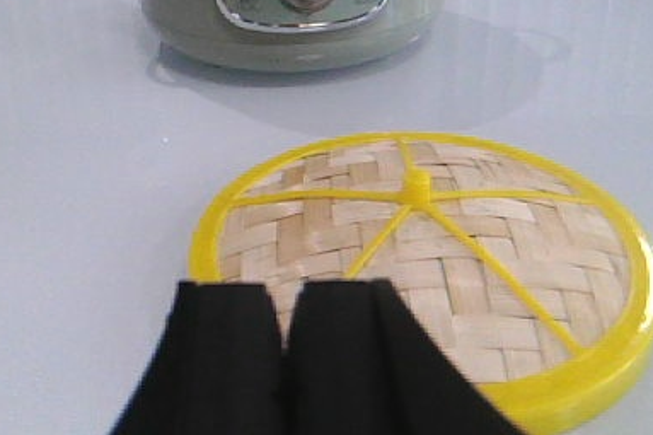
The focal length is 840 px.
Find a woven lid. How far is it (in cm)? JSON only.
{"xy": [435, 248], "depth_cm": 36.9}
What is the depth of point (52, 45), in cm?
70.6
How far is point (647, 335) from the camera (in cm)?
34.2
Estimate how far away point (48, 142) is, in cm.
55.0
